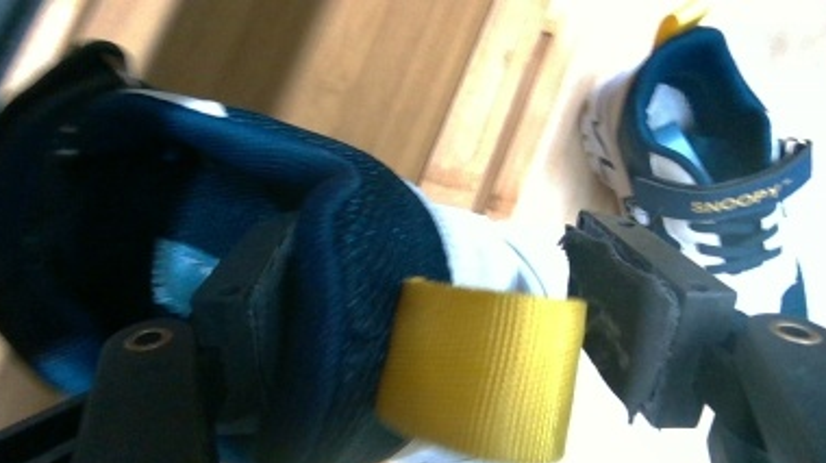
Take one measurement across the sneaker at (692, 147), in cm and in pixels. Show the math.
Actual size: about 16.1 cm
Edge pixels: (632, 72), (803, 286)
Size in the image = sqrt((803 - 632)^2 + (286 - 72)^2) = 274 px
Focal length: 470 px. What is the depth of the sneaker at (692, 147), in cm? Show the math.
Distance from the camera = focal length * actual size / size in the image = 470 * 16.1 / 274 = 27.6 cm
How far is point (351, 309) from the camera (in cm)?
8.7
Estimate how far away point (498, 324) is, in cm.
8.0
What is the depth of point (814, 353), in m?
0.065
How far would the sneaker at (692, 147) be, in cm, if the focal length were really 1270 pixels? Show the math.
Distance from the camera = focal length * actual size / size in the image = 1270 * 16.1 / 274 = 74.6 cm
